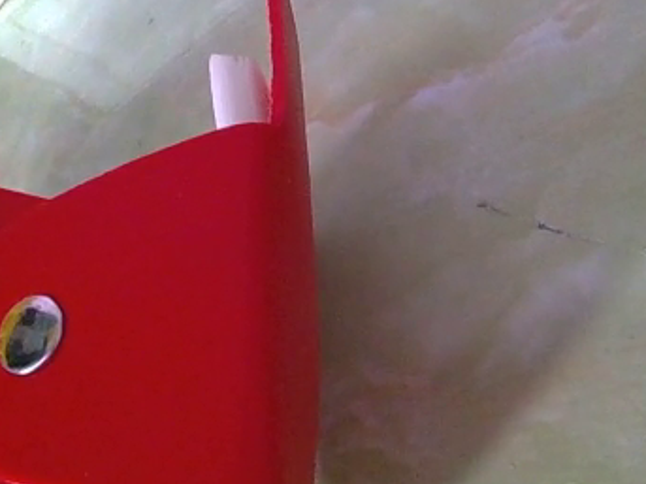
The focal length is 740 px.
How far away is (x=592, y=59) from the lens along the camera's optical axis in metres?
0.139

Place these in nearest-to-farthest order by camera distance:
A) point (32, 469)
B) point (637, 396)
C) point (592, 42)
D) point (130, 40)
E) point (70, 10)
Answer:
point (32, 469), point (637, 396), point (592, 42), point (130, 40), point (70, 10)

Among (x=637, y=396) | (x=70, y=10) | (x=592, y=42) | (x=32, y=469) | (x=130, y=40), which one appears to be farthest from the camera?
(x=70, y=10)

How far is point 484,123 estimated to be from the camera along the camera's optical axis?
15.0 cm

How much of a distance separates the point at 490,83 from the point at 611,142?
0.097ft

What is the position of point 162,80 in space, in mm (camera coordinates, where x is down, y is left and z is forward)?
(-52, 52, 235)

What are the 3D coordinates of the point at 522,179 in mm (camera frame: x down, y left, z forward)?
(-11, -37, 140)

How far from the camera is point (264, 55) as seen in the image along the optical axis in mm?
203

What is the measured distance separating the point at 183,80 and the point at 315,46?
55mm

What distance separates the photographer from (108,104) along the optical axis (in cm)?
25.4

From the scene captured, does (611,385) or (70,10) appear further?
(70,10)

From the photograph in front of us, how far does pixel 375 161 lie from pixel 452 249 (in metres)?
0.031

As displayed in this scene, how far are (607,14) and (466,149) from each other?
35mm

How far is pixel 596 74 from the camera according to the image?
13.7 centimetres

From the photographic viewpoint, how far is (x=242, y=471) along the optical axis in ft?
0.238

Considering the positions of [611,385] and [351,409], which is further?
[351,409]

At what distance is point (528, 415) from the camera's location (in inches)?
4.95

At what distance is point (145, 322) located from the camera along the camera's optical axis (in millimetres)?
80

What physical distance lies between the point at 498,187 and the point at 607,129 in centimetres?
2.2

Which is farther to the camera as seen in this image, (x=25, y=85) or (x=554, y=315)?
(x=25, y=85)

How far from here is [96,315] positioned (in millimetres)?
81

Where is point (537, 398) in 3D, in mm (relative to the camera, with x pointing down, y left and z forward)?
(27, -36, 126)
